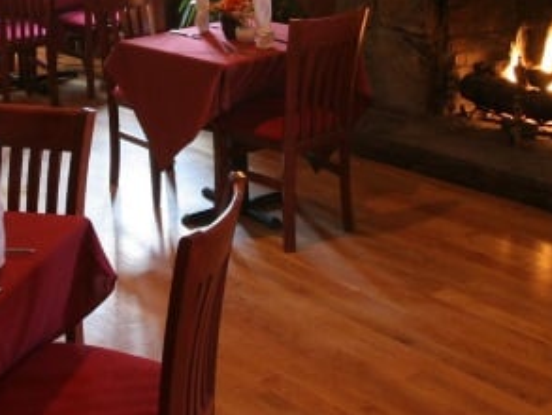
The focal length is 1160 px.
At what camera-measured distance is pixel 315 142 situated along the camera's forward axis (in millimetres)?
4104

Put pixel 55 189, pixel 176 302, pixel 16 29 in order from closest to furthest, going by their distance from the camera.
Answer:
pixel 176 302, pixel 55 189, pixel 16 29

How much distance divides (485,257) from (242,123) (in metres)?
0.97

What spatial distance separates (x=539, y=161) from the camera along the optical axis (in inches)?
188

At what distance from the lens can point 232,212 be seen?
1.95m

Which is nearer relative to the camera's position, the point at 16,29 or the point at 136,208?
the point at 136,208

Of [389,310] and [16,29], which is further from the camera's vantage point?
[16,29]

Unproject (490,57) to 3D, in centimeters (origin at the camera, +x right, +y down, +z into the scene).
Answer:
(98, -68, 538)

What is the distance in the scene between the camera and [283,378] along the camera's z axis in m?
3.20

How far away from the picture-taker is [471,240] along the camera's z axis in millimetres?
4245

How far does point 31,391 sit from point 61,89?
475 cm

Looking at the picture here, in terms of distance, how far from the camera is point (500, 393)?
313cm

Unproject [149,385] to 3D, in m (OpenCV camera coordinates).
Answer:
(-0.24, 0.34, 2.22)

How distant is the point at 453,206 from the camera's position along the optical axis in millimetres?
4619

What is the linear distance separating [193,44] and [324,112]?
566 millimetres

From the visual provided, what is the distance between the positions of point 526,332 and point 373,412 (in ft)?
2.25

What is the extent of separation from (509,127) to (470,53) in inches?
18.5

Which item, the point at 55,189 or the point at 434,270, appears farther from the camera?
the point at 434,270

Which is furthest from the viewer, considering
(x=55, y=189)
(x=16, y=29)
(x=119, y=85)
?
(x=16, y=29)

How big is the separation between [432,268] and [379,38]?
1800mm

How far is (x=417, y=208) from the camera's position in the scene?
4.60 metres

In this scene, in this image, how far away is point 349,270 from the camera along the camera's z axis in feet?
13.0

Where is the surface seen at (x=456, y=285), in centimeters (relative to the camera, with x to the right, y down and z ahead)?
(59, 25, 384)
